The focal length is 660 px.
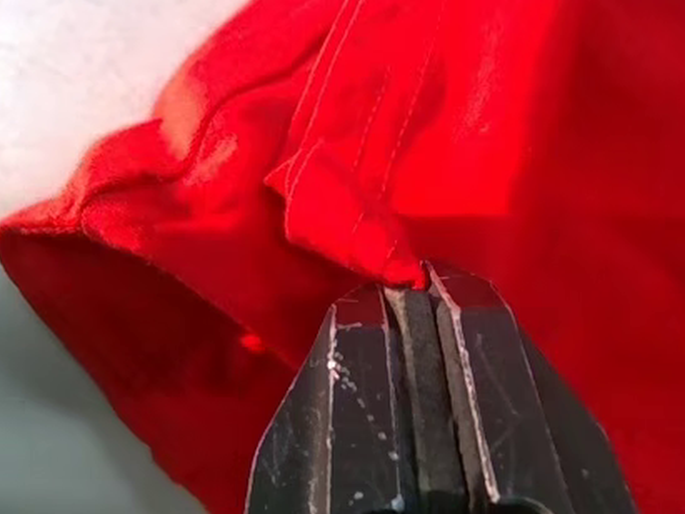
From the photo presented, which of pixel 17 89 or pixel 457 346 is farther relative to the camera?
pixel 17 89

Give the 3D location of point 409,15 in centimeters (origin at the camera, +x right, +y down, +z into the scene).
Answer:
(1.2, -4.5, 12.2)

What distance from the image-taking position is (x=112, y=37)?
0.470ft

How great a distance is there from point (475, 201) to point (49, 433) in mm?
80

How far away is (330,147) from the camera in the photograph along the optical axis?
11.0cm

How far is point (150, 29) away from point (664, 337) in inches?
4.73

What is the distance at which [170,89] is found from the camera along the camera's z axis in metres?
0.125

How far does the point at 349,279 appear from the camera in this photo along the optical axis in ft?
0.319

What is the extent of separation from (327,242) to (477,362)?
0.036 m

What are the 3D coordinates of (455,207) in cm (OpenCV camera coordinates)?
(1.8, -0.8, 10.5)

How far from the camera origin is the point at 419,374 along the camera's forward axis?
0.225 ft

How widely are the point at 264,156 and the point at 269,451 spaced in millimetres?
62

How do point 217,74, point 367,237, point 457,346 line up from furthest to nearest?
point 217,74 > point 367,237 > point 457,346

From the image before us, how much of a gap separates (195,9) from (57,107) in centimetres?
3.7

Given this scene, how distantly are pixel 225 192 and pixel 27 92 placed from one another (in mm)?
62

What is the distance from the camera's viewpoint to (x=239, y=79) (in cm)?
12.2

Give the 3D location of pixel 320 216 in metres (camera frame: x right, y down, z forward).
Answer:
(-0.003, -0.006, 0.098)

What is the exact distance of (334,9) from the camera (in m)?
0.131

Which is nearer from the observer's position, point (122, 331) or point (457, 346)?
point (457, 346)

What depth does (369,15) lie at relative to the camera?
0.122 m

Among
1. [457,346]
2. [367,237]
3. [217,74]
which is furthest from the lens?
[217,74]

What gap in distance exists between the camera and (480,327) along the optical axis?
0.069 metres
